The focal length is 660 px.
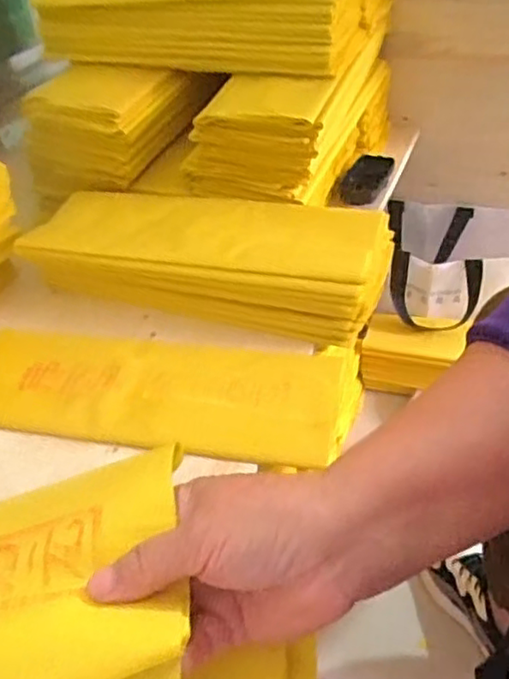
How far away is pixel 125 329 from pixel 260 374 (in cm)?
18.4

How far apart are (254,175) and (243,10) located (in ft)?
0.564

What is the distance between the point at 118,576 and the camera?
0.278m

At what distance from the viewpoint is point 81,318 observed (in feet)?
2.360

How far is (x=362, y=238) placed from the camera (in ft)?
2.106

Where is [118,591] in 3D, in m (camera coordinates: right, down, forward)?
(-0.057, 0.106, 0.277)

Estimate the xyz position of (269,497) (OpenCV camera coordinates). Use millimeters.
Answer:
(6, 66, 276)

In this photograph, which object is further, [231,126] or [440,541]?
[231,126]

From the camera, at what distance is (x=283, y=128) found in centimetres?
65.0

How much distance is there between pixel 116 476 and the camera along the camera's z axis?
1.074 feet

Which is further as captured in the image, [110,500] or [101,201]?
[101,201]

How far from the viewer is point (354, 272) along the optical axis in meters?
0.601

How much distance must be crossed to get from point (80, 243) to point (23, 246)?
0.224 feet

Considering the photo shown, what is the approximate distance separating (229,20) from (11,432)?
48.0 centimetres

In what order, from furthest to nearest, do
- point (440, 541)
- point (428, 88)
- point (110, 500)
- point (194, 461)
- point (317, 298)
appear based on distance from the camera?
1. point (428, 88)
2. point (317, 298)
3. point (194, 461)
4. point (110, 500)
5. point (440, 541)

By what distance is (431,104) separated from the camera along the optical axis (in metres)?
1.010

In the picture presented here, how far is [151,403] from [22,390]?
13.1 cm

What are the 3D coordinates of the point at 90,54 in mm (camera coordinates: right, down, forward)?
(-197, -344, 796)

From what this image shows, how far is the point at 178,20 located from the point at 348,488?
62.5 cm

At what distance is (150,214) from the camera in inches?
26.88

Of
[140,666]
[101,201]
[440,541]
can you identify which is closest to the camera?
[140,666]

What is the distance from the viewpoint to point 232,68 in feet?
2.469

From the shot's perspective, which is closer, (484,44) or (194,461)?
(194,461)
